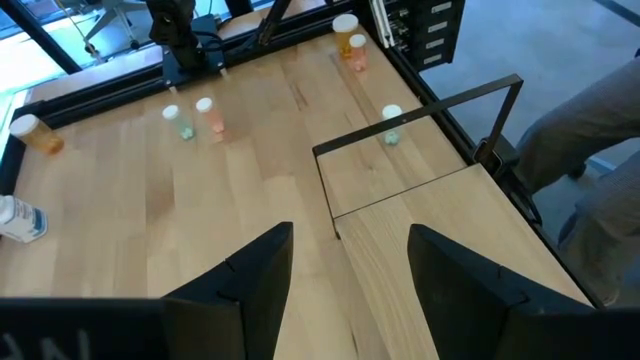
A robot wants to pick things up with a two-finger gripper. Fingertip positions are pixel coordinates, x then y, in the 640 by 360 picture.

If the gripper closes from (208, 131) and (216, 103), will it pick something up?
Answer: Yes

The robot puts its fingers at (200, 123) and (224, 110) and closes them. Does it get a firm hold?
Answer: Yes

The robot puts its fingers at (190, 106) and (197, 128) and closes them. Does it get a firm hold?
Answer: No

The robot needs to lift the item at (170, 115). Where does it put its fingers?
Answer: [[167, 130], [191, 115]]

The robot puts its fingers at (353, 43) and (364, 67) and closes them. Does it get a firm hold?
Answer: No

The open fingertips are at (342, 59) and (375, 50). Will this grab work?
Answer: Yes

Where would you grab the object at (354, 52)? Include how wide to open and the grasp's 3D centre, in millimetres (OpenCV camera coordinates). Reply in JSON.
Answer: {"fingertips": [[345, 56], [371, 52]], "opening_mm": 46, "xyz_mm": [64, -229, 573]}

